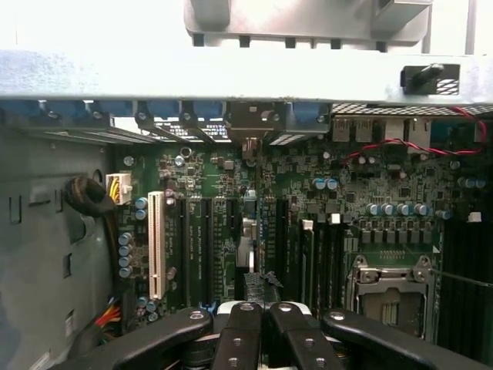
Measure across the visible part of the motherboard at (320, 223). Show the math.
Actual size ≈ 27.2 cm
Opposite edges: (119, 214), (442, 230)
Size in the image = √((442 − 119)² + (230 − 214)²) = 323 px
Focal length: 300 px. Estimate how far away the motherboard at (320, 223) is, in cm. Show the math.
Distance from the camera = focal length × actual size / size in the image = 300 × 27.2 / 323 = 25.3 cm
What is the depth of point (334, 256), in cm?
25.2
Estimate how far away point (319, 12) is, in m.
0.26
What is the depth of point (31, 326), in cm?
16.0
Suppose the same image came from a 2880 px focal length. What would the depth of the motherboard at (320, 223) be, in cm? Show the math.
Distance from the camera = focal length × actual size / size in the image = 2880 × 27.2 / 323 = 242.5 cm
